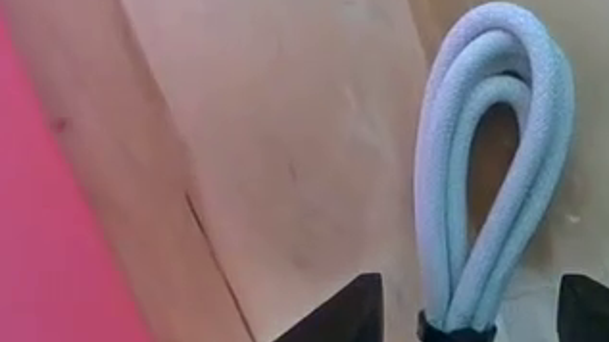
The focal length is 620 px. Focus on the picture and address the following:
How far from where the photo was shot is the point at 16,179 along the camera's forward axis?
0.11 meters

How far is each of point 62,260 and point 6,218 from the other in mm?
11

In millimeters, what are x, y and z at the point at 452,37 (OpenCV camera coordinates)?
(23, -21, 94)

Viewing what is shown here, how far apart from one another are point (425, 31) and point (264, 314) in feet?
0.18

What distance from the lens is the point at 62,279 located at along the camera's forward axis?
114 mm

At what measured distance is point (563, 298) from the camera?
95 millimetres

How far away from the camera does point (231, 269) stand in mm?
111

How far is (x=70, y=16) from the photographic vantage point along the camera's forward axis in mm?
103

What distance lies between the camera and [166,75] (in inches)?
4.10

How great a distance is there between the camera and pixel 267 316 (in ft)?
0.37

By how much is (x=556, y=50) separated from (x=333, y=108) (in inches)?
1.42

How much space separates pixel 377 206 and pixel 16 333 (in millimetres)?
67

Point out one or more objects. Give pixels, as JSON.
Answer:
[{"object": "white cord", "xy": [481, 206]}]

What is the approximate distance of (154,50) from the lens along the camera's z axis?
0.10 metres

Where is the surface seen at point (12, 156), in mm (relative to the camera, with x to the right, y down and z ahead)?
(-46, -2, 109)
